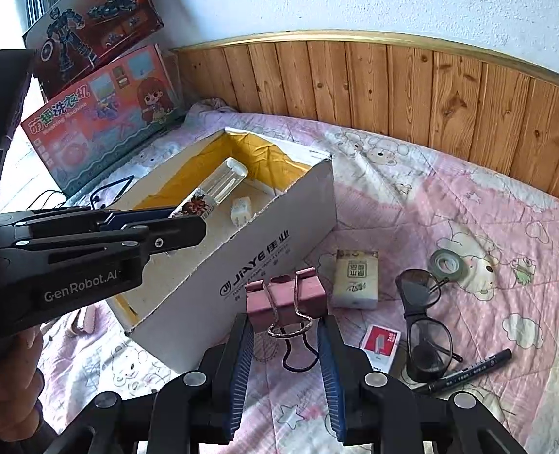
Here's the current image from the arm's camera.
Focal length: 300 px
- Let me know the depth of the pink binder clip at (285, 298). Reply in plain English.
- 4.6 inches.
- Can you see whether the point at (255, 276) or the tube at (212, 196) is farther from the camera? Reply in plain English.
- The point at (255, 276) sits farther back.
- Is it the box at (265, 251) or the point at (35, 317) that's farther from the camera? Reply in plain English.
- The box at (265, 251) is further.
- How far away does the point at (474, 50) sit from the point where this was shot? Reply in plain English.
- 14.2 inches from the camera.
